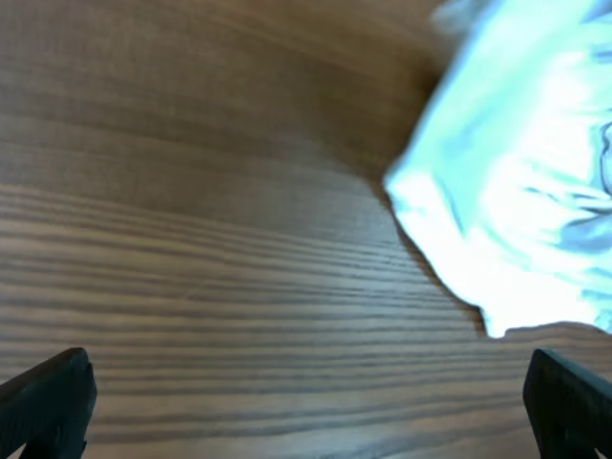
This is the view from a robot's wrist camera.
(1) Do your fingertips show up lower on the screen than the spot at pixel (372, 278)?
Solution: yes
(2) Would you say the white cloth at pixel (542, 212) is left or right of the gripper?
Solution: right
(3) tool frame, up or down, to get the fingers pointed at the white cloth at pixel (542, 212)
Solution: down
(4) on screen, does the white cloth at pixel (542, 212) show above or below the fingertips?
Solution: above
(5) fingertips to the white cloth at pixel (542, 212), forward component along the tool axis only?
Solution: approx. 30.7 centimeters
